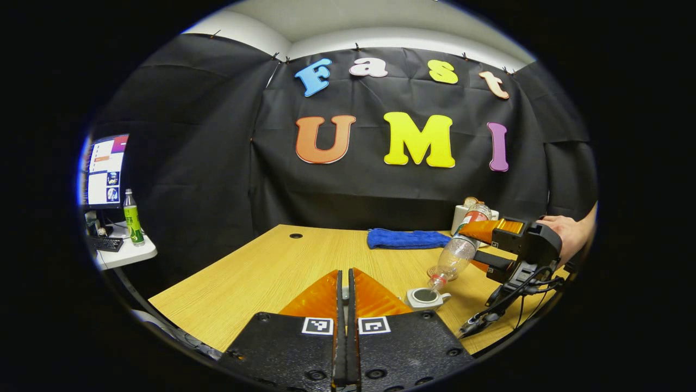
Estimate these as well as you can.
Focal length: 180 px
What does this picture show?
A gripper with orange fingers faces a wooden table where a second gripper holds a clear bottle, with colorful letters on a black curtain behind.

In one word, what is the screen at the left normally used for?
Displaying

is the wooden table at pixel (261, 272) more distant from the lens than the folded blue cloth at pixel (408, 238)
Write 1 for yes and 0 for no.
0

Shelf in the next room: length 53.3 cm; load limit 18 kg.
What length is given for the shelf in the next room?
53.3 cm

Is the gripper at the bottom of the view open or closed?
Closed or nearly closed

